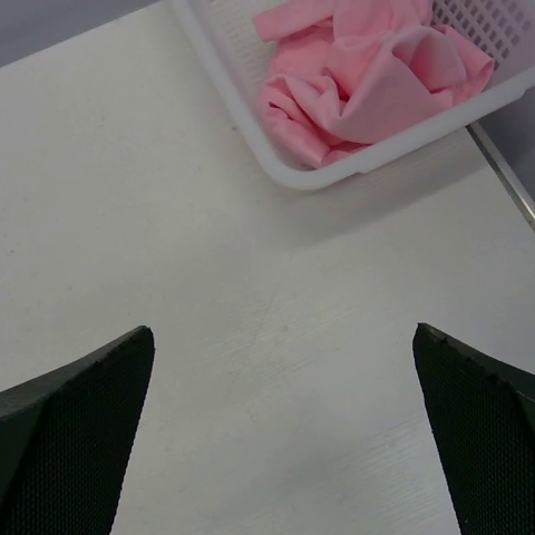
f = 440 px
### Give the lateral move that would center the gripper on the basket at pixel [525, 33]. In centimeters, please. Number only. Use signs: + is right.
19.8

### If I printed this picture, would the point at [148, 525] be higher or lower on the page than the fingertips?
lower

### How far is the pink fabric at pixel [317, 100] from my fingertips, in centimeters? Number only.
25.6

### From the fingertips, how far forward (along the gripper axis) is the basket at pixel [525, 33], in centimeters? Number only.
30.1

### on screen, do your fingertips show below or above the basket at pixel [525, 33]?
below

